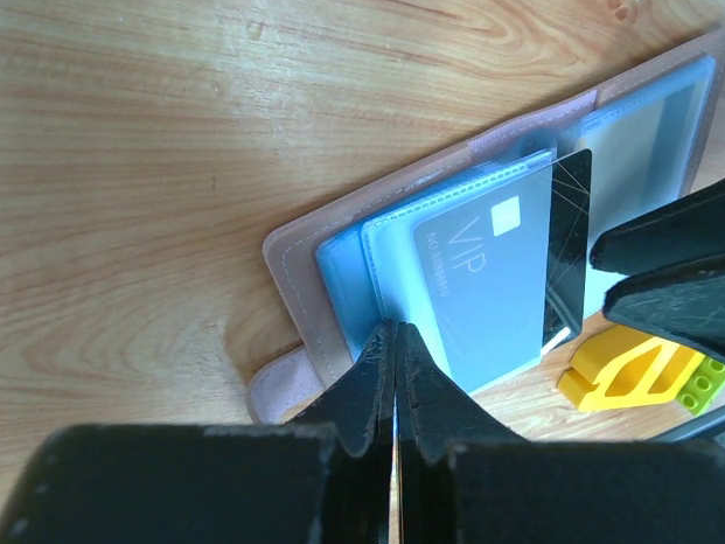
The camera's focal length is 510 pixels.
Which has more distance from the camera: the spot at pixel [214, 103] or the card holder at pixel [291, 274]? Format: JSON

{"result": "card holder at pixel [291, 274]"}

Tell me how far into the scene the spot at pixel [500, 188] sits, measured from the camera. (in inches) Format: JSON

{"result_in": 5.1}

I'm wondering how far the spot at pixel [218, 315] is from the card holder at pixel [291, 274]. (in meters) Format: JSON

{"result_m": 0.020}

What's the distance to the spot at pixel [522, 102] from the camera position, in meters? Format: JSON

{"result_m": 0.132}

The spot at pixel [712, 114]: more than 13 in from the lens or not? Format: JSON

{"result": false}

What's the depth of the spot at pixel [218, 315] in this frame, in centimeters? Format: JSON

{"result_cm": 12.7}

